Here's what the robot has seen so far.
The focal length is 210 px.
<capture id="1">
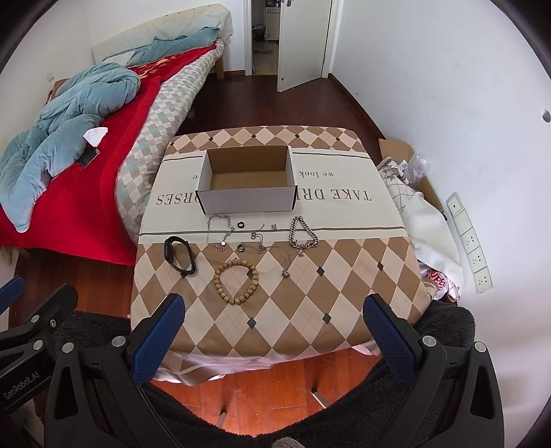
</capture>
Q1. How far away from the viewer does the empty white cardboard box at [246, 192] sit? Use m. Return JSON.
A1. {"value_m": 0.37}

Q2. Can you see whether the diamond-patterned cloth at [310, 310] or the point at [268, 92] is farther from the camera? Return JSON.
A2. {"value": "point at [268, 92]"}

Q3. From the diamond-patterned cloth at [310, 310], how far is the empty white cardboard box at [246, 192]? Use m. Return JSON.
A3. {"value_m": 0.23}

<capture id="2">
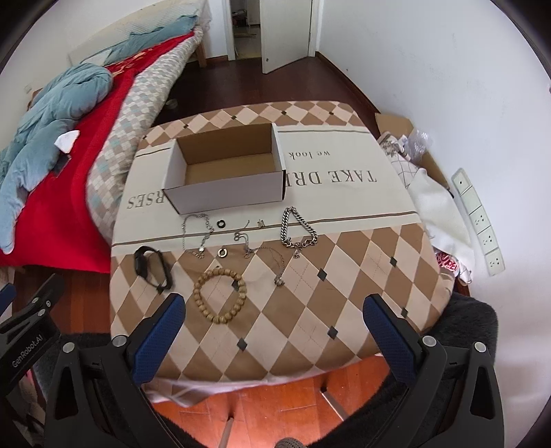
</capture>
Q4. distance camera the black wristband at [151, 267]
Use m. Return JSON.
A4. {"value_m": 0.30}

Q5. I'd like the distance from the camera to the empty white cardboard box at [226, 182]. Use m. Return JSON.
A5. {"value_m": 0.29}

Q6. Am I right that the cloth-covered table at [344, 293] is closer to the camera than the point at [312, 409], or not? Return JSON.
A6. {"value": true}

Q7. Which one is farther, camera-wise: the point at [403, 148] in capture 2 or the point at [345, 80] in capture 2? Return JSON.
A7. {"value": "point at [345, 80] in capture 2"}

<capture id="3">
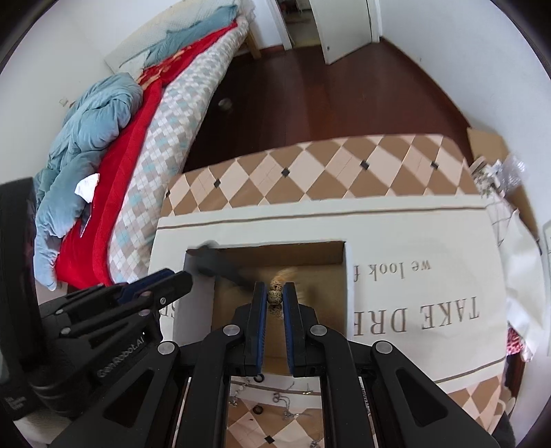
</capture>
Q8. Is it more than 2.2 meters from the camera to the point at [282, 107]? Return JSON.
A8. {"value": false}

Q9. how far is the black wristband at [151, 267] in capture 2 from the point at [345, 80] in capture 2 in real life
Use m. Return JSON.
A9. {"value_m": 1.87}

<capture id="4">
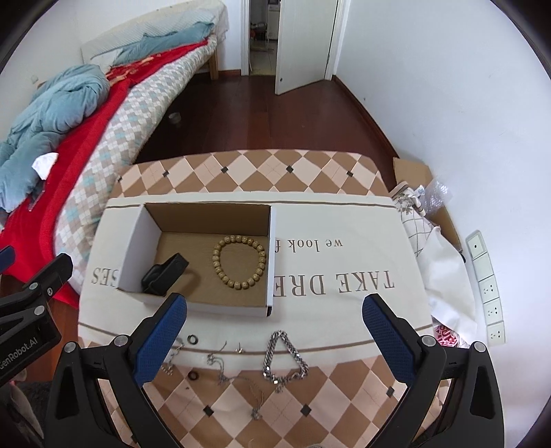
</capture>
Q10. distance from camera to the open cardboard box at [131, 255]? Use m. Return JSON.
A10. {"value_m": 0.22}

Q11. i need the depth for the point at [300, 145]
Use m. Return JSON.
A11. {"value_m": 1.13}

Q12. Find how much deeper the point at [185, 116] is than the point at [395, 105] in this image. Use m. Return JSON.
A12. {"value_m": 0.33}

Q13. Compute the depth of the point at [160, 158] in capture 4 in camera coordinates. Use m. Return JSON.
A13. {"value_m": 1.04}

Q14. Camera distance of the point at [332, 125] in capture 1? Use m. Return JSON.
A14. {"value_m": 1.37}

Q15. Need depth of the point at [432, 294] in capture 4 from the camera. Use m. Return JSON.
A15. {"value_m": 0.53}

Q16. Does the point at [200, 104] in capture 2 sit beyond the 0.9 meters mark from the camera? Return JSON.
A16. {"value": true}

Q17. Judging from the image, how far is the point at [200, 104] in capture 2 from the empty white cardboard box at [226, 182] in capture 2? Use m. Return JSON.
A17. {"value_m": 1.36}

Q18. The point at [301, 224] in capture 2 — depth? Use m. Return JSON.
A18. {"value_m": 0.33}

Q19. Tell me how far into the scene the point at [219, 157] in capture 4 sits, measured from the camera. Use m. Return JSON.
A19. {"value_m": 0.39}

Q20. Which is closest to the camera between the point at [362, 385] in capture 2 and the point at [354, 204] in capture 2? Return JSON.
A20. {"value": "point at [354, 204] in capture 2"}

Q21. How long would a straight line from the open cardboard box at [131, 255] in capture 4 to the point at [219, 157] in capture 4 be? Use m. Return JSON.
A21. {"value_m": 0.26}

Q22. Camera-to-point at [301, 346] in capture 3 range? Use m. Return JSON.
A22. {"value_m": 0.07}

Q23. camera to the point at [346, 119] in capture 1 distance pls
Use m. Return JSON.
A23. {"value_m": 1.45}

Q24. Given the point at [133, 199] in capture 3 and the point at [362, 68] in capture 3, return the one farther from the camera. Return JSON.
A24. {"value": "point at [362, 68] in capture 3"}

